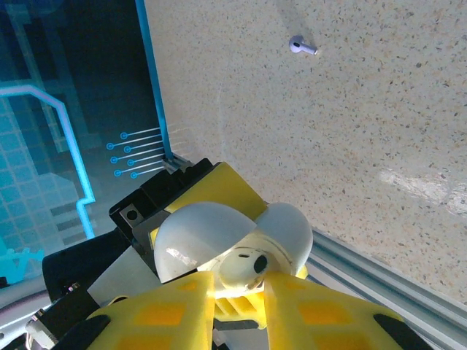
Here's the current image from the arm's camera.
<question>How much lateral travel brings the tool tip in line with the tiny stemmed earbud?</question>
<answer>It comes to 6.0 cm right.</answer>
<question>camera view, up or down, to get the fingers pointed at the tiny stemmed earbud</question>
<answer>Shift up.</answer>
<question>How far forward of the tool tip is the tiny stemmed earbud, along the tool axis?</question>
<answer>About 24.7 cm.</answer>
